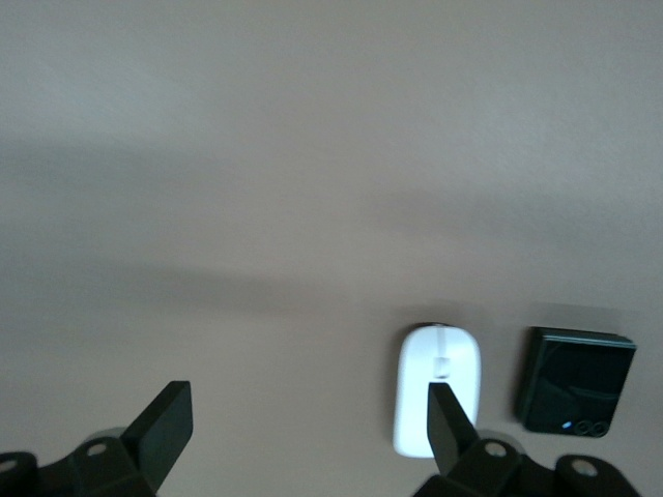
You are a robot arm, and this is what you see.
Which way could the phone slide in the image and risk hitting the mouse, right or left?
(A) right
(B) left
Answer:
(B)
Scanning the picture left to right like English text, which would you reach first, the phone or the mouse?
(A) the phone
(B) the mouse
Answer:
(B)
